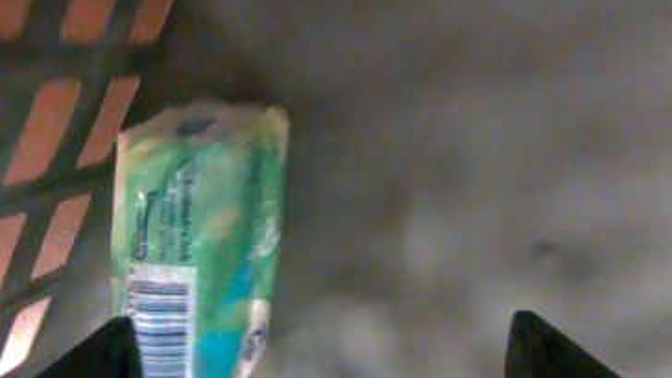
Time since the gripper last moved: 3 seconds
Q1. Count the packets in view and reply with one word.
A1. One

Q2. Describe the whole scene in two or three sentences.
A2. A crinkled, mostly green packet lies on a blurry grey surface, next to a dark grid-like object with reddish openings at the upper left. Two dark gripper tips poke in at the bottom edge of the view.

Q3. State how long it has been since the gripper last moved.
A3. It has been 3 seconds since the gripper last moved.

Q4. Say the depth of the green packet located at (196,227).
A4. About 124 mm

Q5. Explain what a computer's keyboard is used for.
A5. A keyboard is used to type text and enter commands into a computer.

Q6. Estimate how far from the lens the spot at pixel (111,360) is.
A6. About 87 mm

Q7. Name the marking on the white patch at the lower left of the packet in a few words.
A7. A striped barcode

